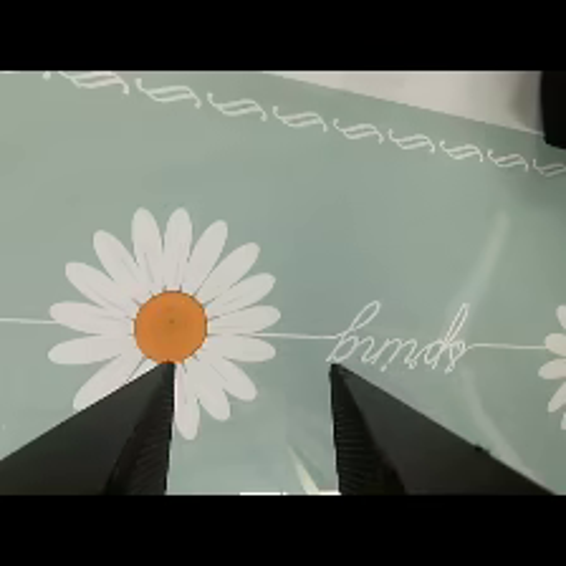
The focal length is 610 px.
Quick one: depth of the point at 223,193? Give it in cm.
31.0 cm
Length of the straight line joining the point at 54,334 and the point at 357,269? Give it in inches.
6.6 in
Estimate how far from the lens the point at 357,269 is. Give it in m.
0.346 m
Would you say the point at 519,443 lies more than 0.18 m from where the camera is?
Yes
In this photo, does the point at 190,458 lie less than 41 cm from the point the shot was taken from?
Yes
